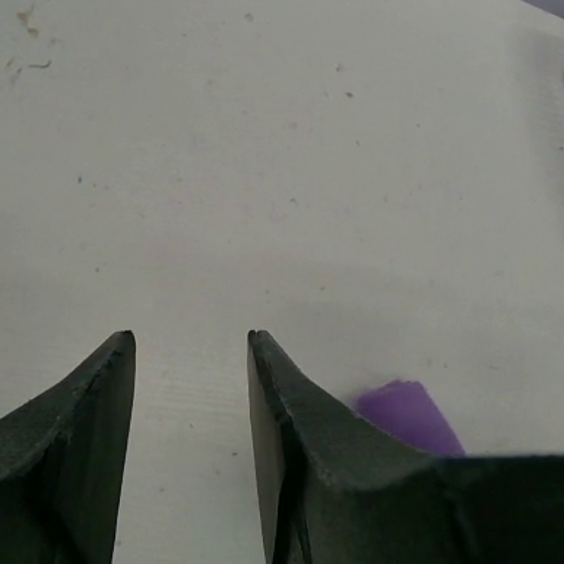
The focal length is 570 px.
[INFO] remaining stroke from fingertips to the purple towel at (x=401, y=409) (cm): 8.7
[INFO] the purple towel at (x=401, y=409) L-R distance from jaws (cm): 12.5 right
